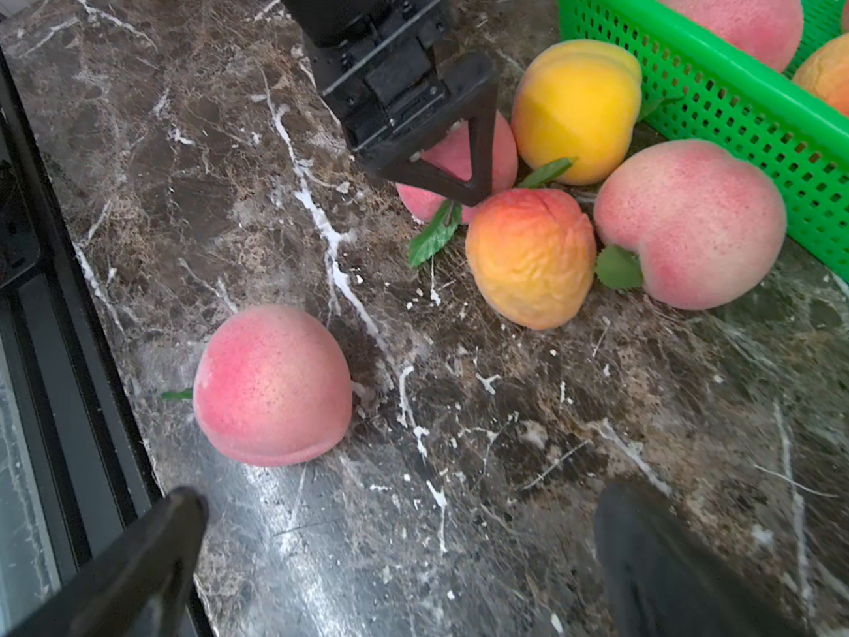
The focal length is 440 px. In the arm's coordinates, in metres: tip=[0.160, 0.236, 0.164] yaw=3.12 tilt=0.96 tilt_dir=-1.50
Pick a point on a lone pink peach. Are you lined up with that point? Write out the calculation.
Lone pink peach: at (273, 384)
Going straight down, the gripper lands at: (443, 505)
Error right in the picture ≈ -0.072 m
Error up in the picture ≈ 0.044 m
Picture right, in the arm's axes = (cos(yaw), sin(yaw)) = (cos(3.12), sin(3.12)) = (-1.000, 0.022)
Picture up, in the arm's axes = (-sin(yaw), cos(yaw)) = (-0.022, -1.000)
Move = error right × picture right + error up × picture up = -0.072 × (-1.000, 0.022) + 0.044 × (-0.022, -1.000) = (0.071, -0.046) m
New position = tip + move = (0.160, 0.236) + (0.071, -0.046) = (0.231, 0.190) m
Distance to move = √(0.071² + (-0.046)²) = 0.085 m
Lined up (within 0.02 m)? 0.085 ≥ 0.02, so no
